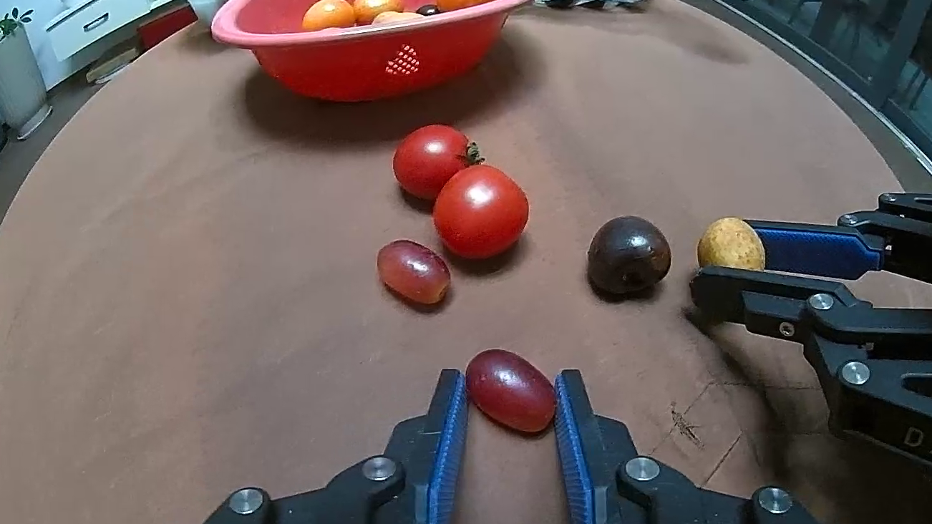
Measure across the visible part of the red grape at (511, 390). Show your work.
True span ≈ 2.2 cm
Edge pixels: (493, 421), (529, 362)
Apparent span = sqrt((529 - 493)^2 + (421 - 362)^2) = 69 px
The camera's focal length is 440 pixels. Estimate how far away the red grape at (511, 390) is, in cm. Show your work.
Distance from the camera = focal length * true span / apparent span = 440 * 2.2 / 69 = 14.0 cm
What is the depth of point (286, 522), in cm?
6.7
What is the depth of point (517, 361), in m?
0.140
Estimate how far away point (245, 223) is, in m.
0.186
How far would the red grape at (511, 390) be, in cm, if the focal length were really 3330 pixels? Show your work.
Distance from the camera = focal length * true span / apparent span = 3330 * 2.2 / 69 = 106.2 cm
